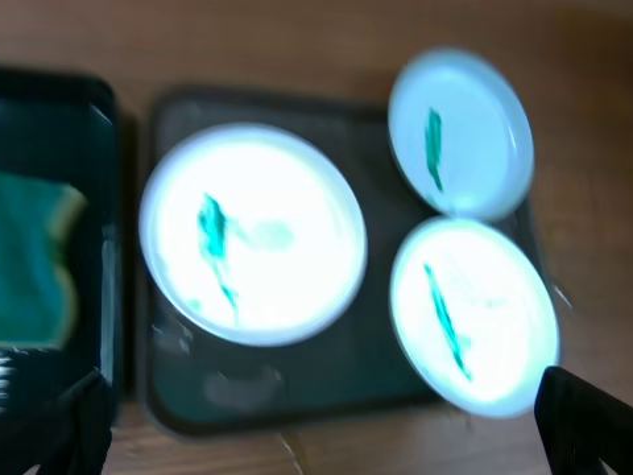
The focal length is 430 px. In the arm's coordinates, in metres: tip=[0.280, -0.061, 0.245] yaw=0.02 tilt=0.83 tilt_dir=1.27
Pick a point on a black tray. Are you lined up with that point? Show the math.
Black tray: at (219, 387)
Going straight down, the gripper lands at: (208, 382)
Error right in the picture ≈ 0.008 m
Error up in the picture ≈ -0.004 m
Picture right, in the arm's axes = (cos(yaw), sin(yaw)) = (cos(0.02), sin(0.02)) = (1.000, 0.020)
Picture up, in the arm's axes = (-sin(yaw), cos(yaw)) = (-0.020, 1.000)
Move = error right × picture right + error up × picture up = 0.008 × (1.000, 0.020) + (-0.004) × (-0.020, 1.000) = (0.008, -0.004) m
Goal = tip + move = (0.280, -0.061) + (0.008, -0.004) = (0.288, -0.065) m
Length of the move = √(0.008² + (-0.004)²) = 0.009 m
Lined up (within 0.02 m)? 0.009 < 0.02, so yes
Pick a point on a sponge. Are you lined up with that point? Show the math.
Sponge: at (13, 211)
Going straight down, the gripper lands at: (208, 382)
Error right in the picture ≈ -0.142 m
Error up in the picture ≈ 0.106 m
Picture right, in the arm's axes = (cos(yaw), sin(yaw)) = (cos(0.02), sin(0.02)) = (1.000, 0.020)
Picture up, in the arm's axes = (-sin(yaw), cos(yaw)) = (-0.020, 1.000)
Move = error right × picture right + error up × picture up = -0.142 × (1.000, 0.020) + 0.106 × (-0.020, 1.000) = (-0.144, 0.103) m
Goal = tip + move = (0.280, -0.061) + (-0.144, 0.103) = (0.136, 0.042) m
Length of the move = √((-0.144)² + 0.103²) = 0.177 m
Lined up (within 0.02 m)? 0.177 ≥ 0.02, so no
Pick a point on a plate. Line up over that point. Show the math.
Plate: at (251, 222)
Going straight down, the gripper lands at: (208, 382)
Error right in the picture ≈ 0.023 m
Error up in the picture ≈ 0.132 m
Picture right, in the arm's axes = (cos(yaw), sin(yaw)) = (cos(0.02), sin(0.02)) = (1.000, 0.020)
Picture up, in the arm's axes = (-sin(yaw), cos(yaw)) = (-0.020, 1.000)
Move = error right × picture right + error up × picture up = 0.023 × (1.000, 0.020) + 0.132 × (-0.020, 1.000) = (0.020, 0.132) m
Goal = tip + move = (0.280, -0.061) + (0.020, 0.132) = (0.300, 0.071) m
Length of the move = √(0.020² + 0.132²) = 0.134 m
Lined up before moving (within 0.02 m)? 0.134 ≥ 0.02, so no
